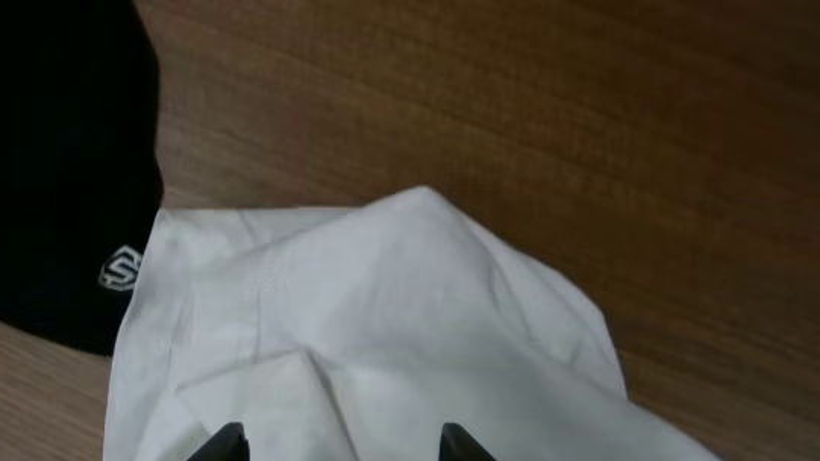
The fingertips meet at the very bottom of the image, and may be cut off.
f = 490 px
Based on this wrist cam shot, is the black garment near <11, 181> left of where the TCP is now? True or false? true
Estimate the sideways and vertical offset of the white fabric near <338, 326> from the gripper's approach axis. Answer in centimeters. left by 0.3 cm / down by 2.5 cm
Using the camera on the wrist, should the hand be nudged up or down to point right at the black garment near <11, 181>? up
